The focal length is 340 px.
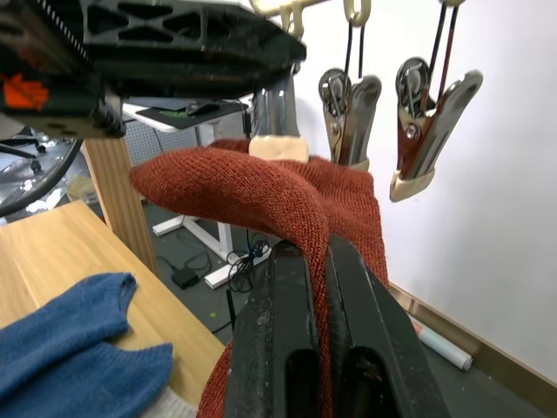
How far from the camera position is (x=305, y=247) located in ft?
0.262

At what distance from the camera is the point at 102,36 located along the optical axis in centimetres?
9.6

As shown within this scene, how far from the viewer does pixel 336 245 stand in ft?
0.265

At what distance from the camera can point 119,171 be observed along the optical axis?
0.439 meters

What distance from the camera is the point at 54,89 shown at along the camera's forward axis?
96mm

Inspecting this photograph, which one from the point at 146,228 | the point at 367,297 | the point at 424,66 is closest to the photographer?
the point at 367,297

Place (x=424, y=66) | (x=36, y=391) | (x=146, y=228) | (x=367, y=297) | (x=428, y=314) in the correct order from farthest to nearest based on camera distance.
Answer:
(x=428, y=314) → (x=146, y=228) → (x=36, y=391) → (x=424, y=66) → (x=367, y=297)

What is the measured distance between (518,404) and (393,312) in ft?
3.717

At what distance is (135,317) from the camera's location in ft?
1.008

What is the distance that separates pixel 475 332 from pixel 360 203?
103.3cm

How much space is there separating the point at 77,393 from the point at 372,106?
27.5cm

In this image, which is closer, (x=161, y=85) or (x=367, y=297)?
(x=367, y=297)

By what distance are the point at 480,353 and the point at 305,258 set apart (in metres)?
1.108

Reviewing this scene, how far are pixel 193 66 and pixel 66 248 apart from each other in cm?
39.8

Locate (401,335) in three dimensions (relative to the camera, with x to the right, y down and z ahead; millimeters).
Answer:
(23, 24, 62)

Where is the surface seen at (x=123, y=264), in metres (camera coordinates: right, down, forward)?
(-0.176, 0.065, 0.382)

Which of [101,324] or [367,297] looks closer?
[367,297]

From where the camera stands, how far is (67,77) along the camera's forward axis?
3.79 inches

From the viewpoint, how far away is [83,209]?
0.489 m

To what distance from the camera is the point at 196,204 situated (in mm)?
101

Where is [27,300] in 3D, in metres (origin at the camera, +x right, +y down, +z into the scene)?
(-0.256, 0.096, 0.340)

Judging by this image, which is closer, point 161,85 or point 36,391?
point 161,85
